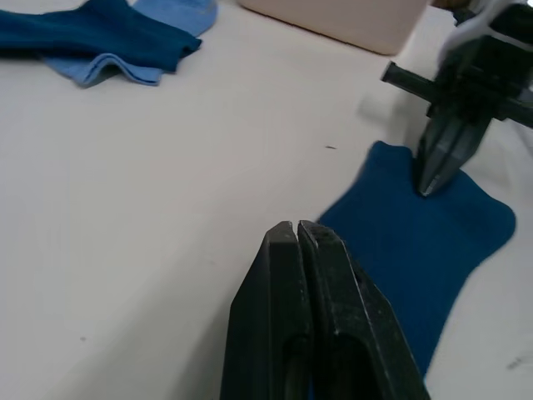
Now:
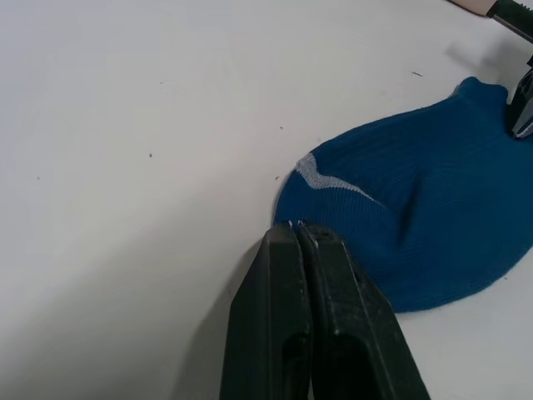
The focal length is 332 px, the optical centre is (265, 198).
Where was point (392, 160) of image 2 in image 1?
hidden
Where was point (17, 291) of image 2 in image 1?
out of view
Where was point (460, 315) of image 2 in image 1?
out of view
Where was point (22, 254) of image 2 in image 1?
out of view
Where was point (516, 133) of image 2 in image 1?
[423, 192]
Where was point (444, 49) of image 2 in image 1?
[351, 109]
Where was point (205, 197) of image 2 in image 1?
[134, 376]
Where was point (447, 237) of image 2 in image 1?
hidden
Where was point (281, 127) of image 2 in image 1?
[199, 268]
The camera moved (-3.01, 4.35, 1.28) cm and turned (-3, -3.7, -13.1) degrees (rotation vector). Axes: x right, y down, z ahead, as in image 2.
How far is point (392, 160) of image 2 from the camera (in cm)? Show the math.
Match in image 1: hidden, so can't triangulate
Estimated depth ≈ 12.9 cm
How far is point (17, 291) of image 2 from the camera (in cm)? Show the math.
Match in image 1: out of view, so can't triangulate
Estimated depth ≈ 7.7 cm
